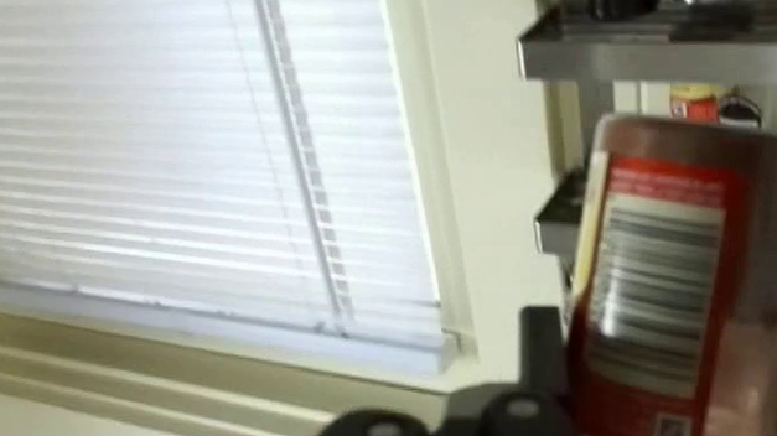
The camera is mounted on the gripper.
In the actual world, the barcode located at (657, 295) is how far from the red-capped spice bottle located at (698, 269)?
It comes to 0.3 inches.
Quick one: is the barcode under 0.35 inches wide?
no
How far away from the viewer does the barcode sit?
Depth: 5.7 inches.
What's the camera depth reading for the red-capped spice bottle?
Maybe 5.6 inches.
